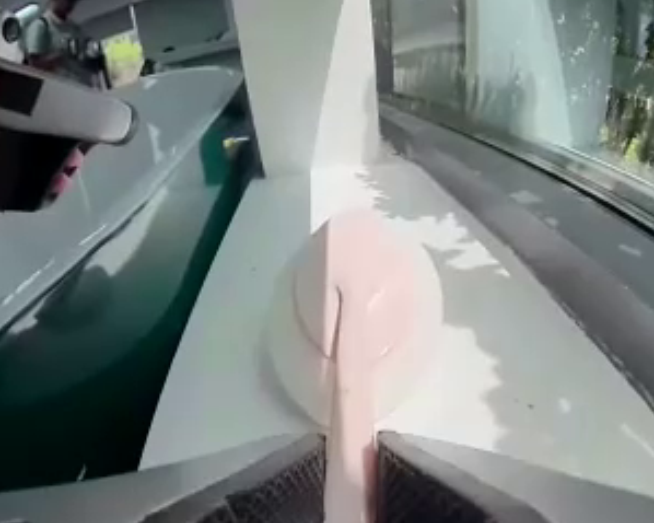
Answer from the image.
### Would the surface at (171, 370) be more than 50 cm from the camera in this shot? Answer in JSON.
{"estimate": false}

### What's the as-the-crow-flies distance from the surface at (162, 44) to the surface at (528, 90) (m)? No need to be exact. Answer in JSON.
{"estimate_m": 6.48}

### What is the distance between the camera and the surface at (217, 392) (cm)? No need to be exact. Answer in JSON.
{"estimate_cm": 20}

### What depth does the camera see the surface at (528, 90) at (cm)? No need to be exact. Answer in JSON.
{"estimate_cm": 52}

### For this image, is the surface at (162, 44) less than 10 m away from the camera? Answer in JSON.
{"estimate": true}

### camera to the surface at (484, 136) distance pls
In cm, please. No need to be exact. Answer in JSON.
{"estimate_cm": 46}

